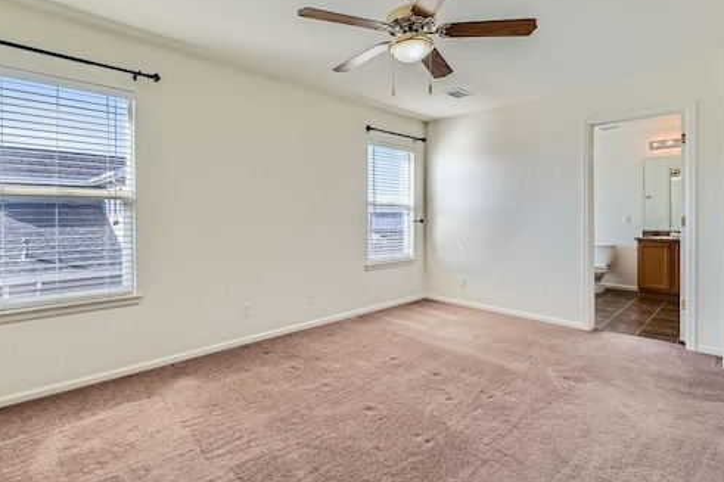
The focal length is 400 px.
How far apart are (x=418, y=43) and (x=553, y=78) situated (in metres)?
2.28

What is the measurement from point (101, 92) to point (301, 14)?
1714 millimetres

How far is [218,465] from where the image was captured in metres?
1.97

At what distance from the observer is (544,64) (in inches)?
135

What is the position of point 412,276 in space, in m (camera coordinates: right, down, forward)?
(0.68, 0.47, 5.52)

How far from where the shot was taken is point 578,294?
170 inches

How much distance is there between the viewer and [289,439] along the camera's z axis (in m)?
2.19

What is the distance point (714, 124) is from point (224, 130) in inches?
165

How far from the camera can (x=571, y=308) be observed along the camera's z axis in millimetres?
4374

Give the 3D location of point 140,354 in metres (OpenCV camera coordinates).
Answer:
(-1.70, 0.86, 3.07)

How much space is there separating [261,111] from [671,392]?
3.87 m

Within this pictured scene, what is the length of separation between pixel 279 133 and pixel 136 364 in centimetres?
234

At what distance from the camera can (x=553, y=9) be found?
8.26 ft

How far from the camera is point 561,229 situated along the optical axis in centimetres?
440

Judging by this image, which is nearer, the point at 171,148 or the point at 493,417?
the point at 493,417

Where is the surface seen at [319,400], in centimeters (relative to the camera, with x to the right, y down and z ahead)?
(-28, 103, 265)

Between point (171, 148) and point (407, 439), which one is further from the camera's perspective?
point (171, 148)

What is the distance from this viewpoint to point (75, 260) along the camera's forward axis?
2728 mm

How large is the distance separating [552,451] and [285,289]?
2.64m

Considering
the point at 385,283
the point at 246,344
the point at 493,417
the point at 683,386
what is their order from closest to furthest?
the point at 493,417
the point at 683,386
the point at 246,344
the point at 385,283

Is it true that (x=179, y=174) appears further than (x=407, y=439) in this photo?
Yes

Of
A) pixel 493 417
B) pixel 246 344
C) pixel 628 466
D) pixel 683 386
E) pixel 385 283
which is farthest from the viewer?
pixel 385 283

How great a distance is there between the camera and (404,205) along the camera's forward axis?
538 centimetres
